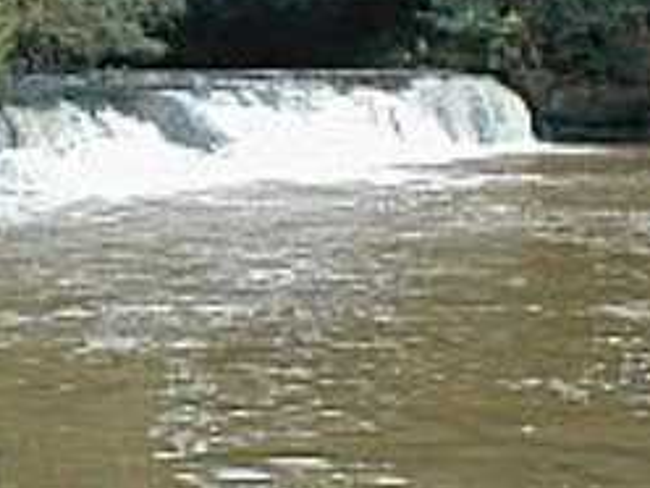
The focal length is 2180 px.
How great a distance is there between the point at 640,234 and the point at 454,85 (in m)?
13.5

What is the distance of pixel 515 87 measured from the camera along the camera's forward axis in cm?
3417

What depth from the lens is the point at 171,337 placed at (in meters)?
11.3

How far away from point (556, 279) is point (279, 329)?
9.54ft

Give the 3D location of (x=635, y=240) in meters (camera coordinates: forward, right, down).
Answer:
(16.72, 2.34, -0.03)

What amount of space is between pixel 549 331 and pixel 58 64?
1790 cm

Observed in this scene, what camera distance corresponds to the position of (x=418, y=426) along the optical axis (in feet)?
29.4

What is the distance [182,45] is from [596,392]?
29362 millimetres

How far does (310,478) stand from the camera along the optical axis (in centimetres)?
791

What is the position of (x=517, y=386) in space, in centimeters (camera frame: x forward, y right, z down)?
(988, 86, 64)

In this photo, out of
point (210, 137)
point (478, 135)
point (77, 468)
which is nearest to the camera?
point (77, 468)

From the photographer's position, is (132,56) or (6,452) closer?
(6,452)

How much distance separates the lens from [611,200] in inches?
810

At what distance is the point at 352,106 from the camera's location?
28.0 meters

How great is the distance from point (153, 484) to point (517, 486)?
1294 mm

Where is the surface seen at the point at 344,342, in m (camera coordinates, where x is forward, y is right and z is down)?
(11.18, 0.10, 0.50)

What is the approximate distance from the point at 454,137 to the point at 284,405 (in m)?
20.6

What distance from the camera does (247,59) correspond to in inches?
1544

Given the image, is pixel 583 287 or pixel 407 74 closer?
pixel 583 287

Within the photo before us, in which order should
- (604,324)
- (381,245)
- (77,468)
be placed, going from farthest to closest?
(381,245) > (604,324) > (77,468)

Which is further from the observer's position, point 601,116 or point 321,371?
point 601,116

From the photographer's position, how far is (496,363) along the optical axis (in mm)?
10520

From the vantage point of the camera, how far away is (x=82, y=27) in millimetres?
24411
